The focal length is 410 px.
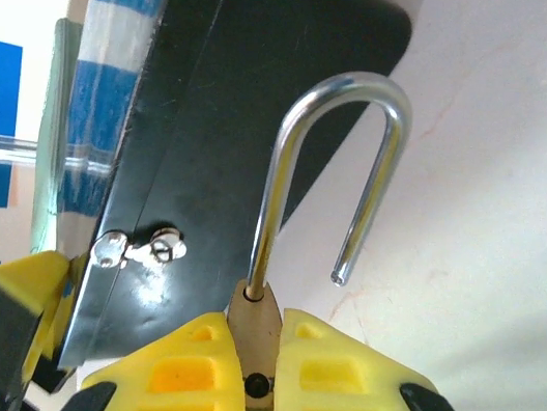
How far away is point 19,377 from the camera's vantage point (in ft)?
0.578

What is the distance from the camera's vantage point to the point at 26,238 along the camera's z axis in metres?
0.753

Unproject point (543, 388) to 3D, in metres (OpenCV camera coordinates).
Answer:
(0.064, 0.043, 0.101)

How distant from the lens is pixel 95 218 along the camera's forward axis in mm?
157

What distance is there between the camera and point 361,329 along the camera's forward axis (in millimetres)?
150

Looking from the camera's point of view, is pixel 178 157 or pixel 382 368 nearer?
pixel 382 368

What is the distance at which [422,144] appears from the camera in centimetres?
13.3

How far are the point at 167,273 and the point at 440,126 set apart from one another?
13.3 cm

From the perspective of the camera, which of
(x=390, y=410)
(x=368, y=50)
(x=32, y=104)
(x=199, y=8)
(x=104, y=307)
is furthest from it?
(x=32, y=104)

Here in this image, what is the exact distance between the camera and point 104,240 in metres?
0.159

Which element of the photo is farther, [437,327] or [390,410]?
[437,327]

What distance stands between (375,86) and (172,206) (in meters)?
0.105

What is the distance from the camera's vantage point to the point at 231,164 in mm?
154

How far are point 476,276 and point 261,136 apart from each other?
8.2cm

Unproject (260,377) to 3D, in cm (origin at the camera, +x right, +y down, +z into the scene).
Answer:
(-0.2, 3.1, 7.5)

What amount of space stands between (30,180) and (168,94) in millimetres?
821

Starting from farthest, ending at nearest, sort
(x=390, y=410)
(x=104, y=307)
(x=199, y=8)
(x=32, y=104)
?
(x=32, y=104) → (x=104, y=307) → (x=199, y=8) → (x=390, y=410)

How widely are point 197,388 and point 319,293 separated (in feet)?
0.339

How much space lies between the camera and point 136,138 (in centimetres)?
13.1

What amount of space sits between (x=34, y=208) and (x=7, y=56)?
300 mm

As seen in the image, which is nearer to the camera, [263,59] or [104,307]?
[263,59]

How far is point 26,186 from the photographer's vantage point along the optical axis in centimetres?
79.2

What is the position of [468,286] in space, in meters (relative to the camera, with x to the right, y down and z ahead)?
(0.055, 0.023, 0.117)
